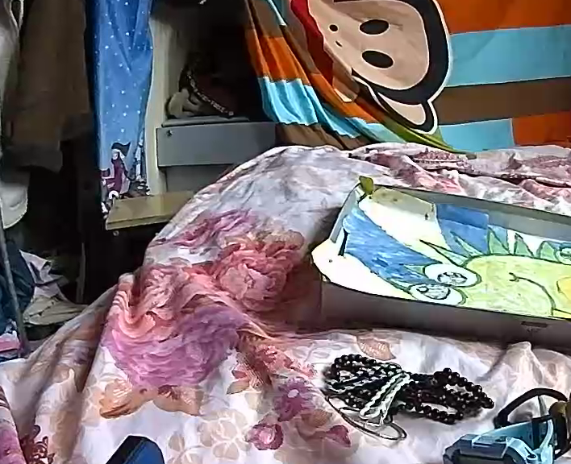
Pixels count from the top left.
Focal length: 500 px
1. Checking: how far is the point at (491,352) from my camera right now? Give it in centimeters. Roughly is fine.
Approximately 36 centimeters.
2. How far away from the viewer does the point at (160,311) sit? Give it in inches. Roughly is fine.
Approximately 18 inches.
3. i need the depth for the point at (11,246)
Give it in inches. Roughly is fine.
Approximately 43 inches.
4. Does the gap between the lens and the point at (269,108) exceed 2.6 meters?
No.
